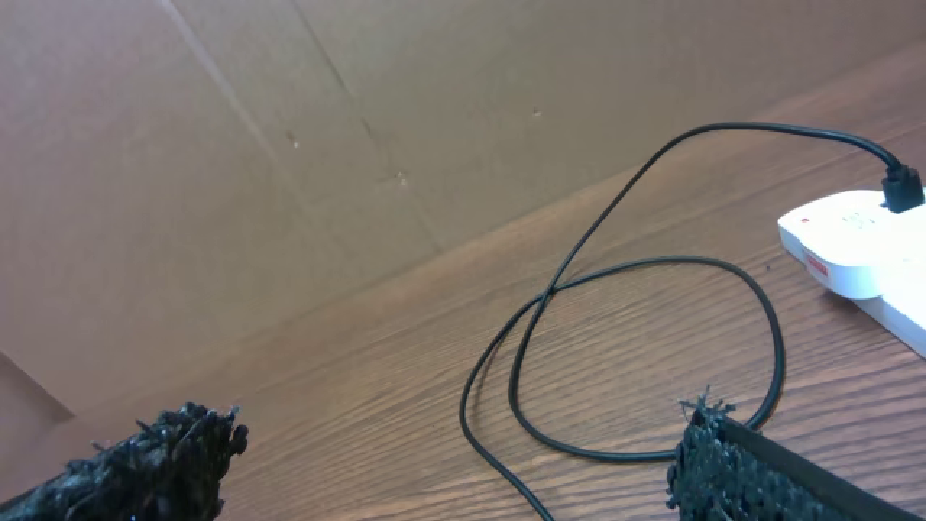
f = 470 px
The power strip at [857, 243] sits toward which compass direction, west or east, if this photo was taken with the camera level and looking south?
A. west B. east
=> A.
Which vertical edge of the frame is the closest one to the plug, right or left?
A. left B. right
=> B.
As the wrist camera sees it, which direction, right or left, takes the gripper away from contact with the plug?
A. left B. right
=> A.
If the gripper slid straight sideways into the power strip, which side of the power strip, as the camera sees it, would not take the hit, left or right?
A. left B. right
=> B.
